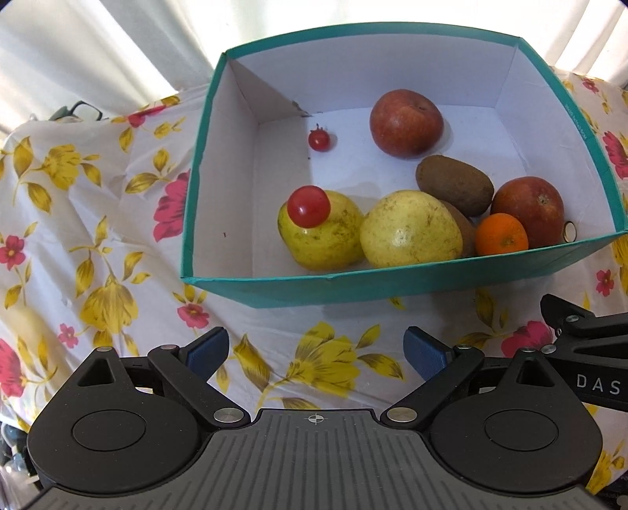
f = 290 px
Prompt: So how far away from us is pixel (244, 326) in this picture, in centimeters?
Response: approximately 24.2 cm

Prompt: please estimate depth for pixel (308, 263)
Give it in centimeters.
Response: approximately 20.9 cm

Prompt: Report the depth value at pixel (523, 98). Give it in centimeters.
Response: approximately 20.1 cm

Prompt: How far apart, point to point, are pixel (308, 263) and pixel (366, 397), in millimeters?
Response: approximately 114 mm

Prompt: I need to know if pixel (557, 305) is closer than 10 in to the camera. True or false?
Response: true

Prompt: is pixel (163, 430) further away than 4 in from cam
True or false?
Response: false

